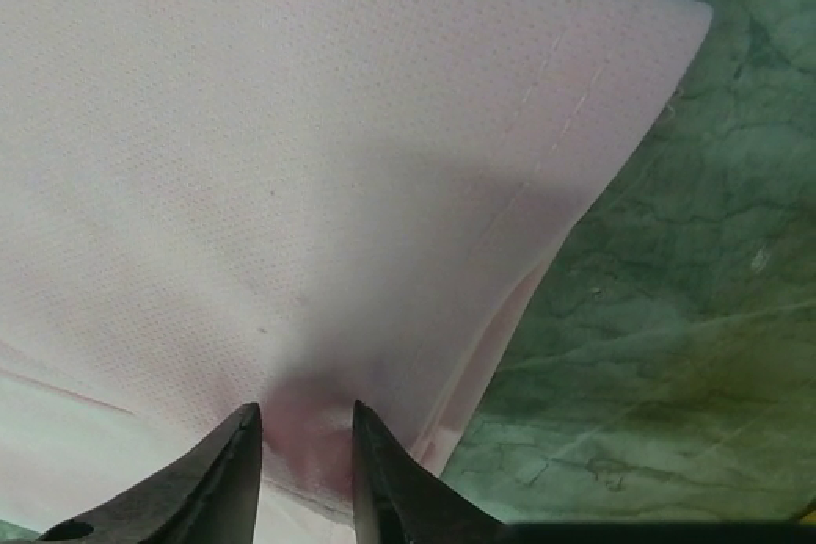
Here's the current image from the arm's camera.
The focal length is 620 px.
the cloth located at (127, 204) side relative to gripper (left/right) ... left
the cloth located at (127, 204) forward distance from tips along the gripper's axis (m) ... 0.025
